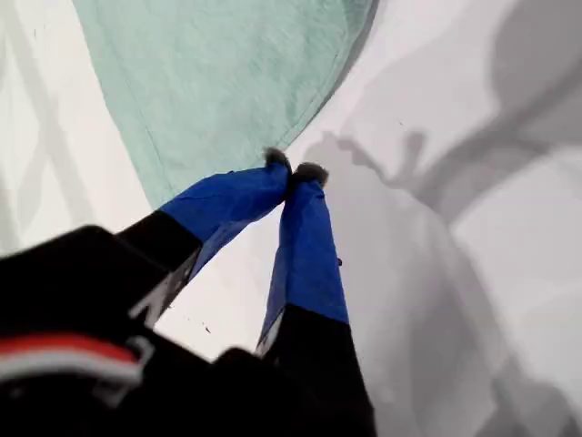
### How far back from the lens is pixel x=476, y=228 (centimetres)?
17.8 cm.

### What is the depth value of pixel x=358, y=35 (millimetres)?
196 mm.

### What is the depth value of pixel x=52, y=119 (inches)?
17.9 in.

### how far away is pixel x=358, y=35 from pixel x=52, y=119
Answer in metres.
0.373 m.

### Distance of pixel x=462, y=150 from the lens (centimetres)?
17.7 cm.

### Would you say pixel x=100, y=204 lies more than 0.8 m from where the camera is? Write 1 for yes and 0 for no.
0

